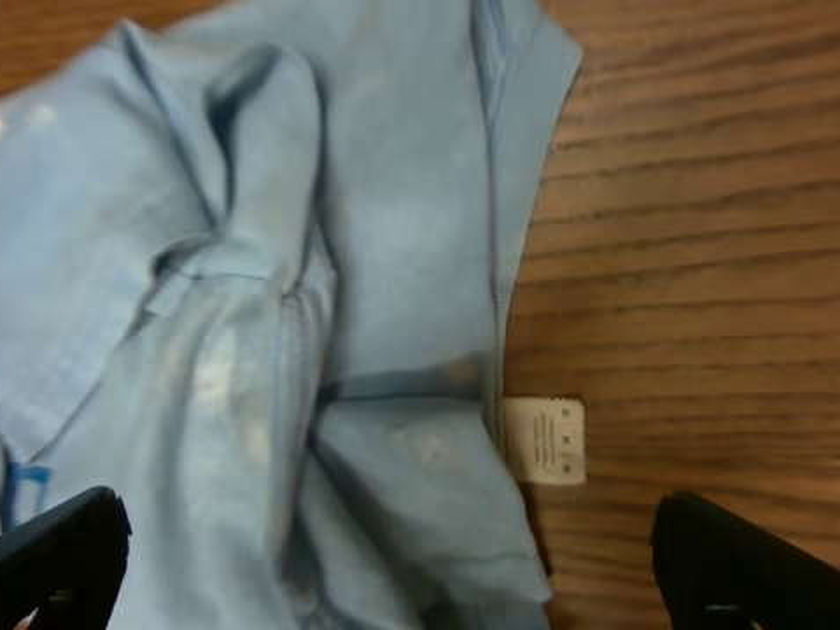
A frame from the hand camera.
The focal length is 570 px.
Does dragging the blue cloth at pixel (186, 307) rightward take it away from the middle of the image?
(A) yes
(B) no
B
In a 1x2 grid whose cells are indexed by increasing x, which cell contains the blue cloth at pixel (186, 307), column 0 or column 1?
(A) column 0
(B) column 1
A
